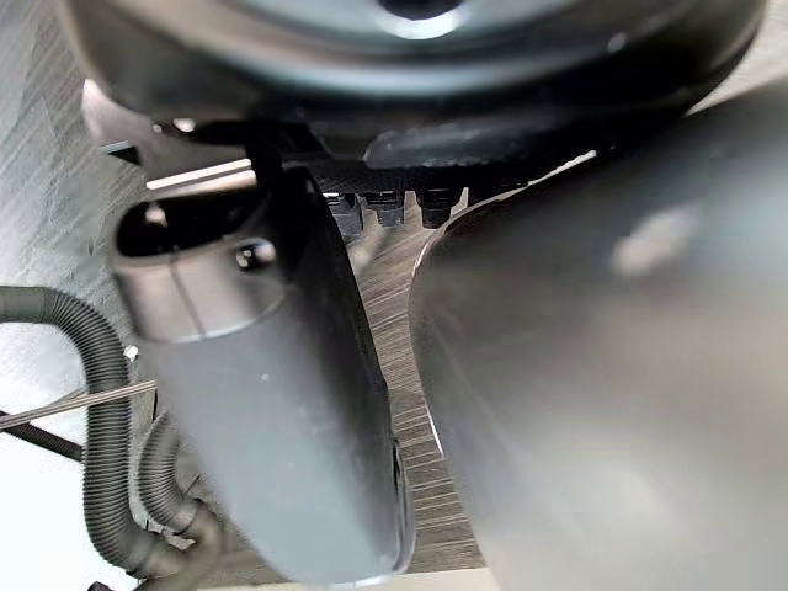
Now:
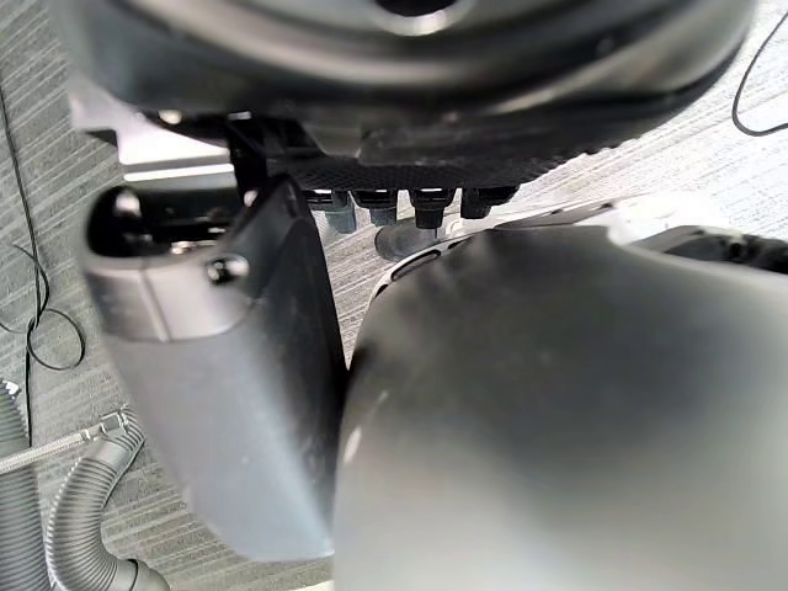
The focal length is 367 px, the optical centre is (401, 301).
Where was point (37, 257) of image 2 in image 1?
hidden
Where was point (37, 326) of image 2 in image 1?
hidden
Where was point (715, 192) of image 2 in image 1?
out of view
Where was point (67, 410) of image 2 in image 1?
hidden
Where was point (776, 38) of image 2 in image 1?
out of view
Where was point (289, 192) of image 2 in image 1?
on the gripper
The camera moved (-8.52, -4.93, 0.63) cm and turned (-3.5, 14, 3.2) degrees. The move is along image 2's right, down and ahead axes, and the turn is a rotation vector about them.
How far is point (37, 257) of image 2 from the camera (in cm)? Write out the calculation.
Same point in image 1: hidden, so can't triangulate
Estimated depth: about 74.9 cm
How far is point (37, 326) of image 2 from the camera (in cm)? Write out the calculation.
Same point in image 1: hidden, so can't triangulate
Estimated depth: about 77.7 cm
